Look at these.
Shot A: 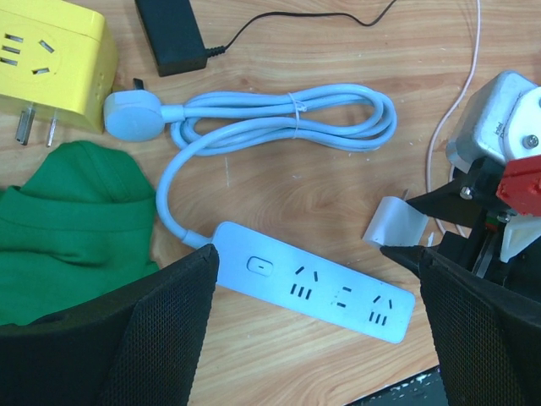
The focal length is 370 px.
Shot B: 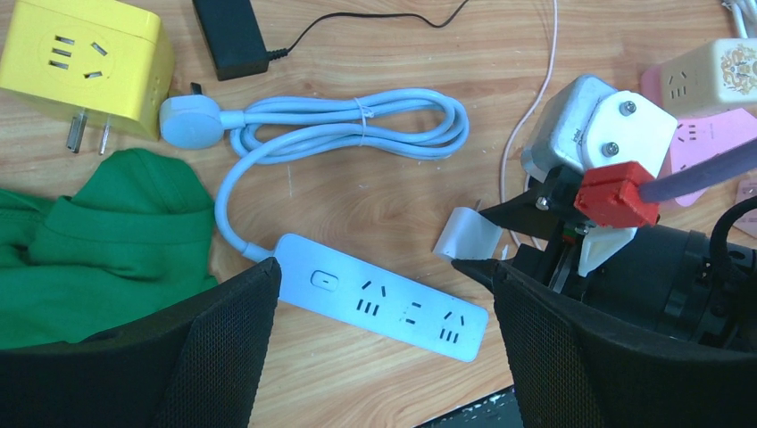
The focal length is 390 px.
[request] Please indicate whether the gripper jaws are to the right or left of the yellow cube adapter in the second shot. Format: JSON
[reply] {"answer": "right"}
